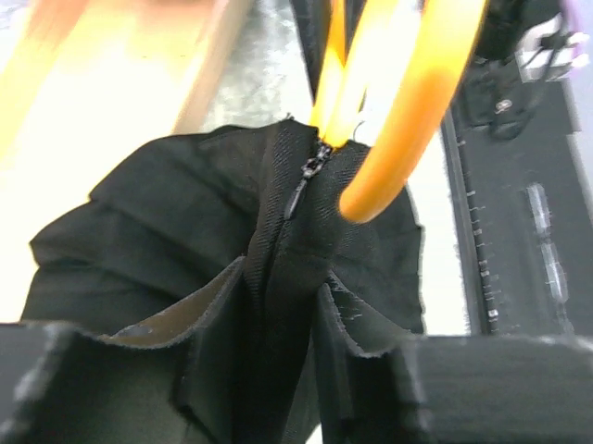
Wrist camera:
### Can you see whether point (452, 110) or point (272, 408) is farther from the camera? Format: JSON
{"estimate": "point (452, 110)"}

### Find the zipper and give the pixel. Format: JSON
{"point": [298, 190]}

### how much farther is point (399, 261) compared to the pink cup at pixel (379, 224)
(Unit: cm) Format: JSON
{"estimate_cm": null}

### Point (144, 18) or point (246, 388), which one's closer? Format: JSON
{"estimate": "point (246, 388)"}

